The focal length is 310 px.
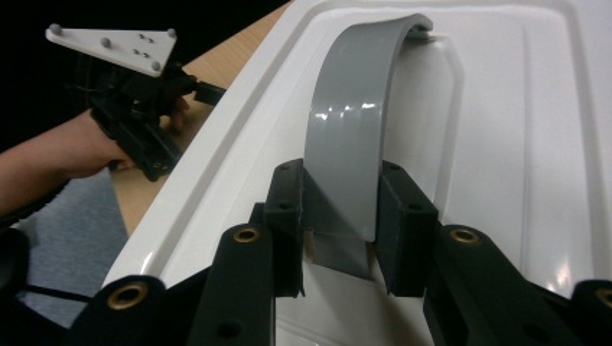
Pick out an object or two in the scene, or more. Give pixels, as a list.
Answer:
- grey handle (350, 136)

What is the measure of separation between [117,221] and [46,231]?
0.299 m

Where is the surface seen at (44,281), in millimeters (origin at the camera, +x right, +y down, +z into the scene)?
(-863, 361, 1028)

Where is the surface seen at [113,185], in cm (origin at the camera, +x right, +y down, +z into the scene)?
(-21.1, 1.4, 34.3)

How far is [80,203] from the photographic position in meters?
1.189

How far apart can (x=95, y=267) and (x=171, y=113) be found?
3.085ft

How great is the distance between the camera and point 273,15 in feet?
1.519

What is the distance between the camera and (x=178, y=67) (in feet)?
1.095

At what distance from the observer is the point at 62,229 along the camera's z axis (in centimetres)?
113.5

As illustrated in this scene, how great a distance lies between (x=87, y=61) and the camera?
0.872 feet

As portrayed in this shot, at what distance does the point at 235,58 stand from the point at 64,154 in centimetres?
23.2

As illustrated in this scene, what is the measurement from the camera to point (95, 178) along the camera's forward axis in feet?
4.096

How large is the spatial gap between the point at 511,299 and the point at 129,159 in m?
0.324

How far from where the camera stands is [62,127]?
29.2 centimetres

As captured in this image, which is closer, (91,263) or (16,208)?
(16,208)

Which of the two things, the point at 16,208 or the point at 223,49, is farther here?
the point at 223,49

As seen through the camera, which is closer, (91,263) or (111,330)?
(111,330)

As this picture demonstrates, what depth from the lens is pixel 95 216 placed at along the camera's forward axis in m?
1.135
